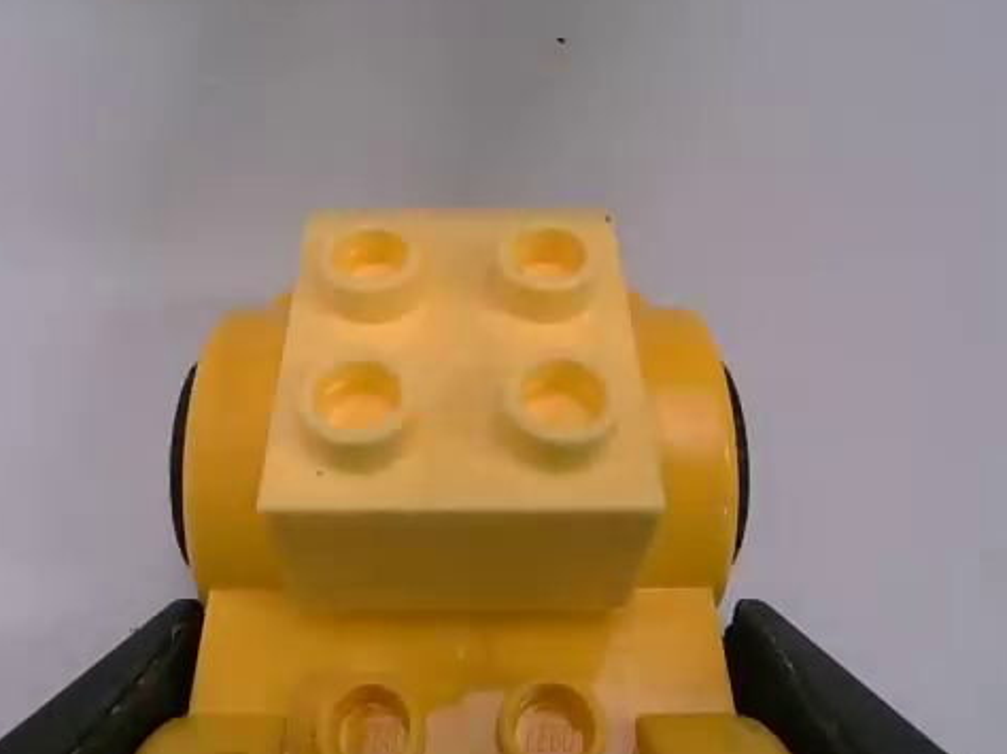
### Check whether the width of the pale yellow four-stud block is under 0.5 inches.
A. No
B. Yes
A

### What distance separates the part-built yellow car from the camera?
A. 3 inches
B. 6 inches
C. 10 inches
A

